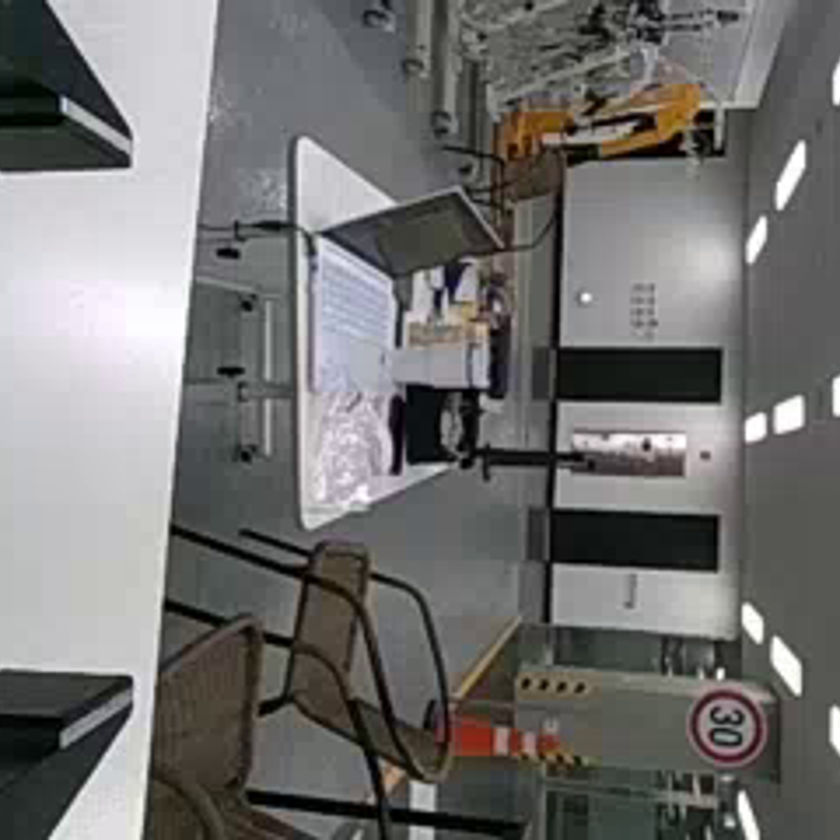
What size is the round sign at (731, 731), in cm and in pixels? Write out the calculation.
Real span ≈ 45.2 cm
Endpoints: (700, 700), (754, 754)
Apparent span = √((754 − 700)² + (754 − 700)²) = 76 px
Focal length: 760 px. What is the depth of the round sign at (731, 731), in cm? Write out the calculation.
Depth = focal length × real span / apparent span = 760 × 45.2 / 76 = 452.0 cm
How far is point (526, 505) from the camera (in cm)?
981.5
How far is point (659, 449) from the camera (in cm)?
1020.9
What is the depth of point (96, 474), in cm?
55.0
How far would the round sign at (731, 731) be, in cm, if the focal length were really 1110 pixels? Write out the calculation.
Depth = focal length × real span / apparent span = 1110 × 45.2 / 76 = 660.2 cm
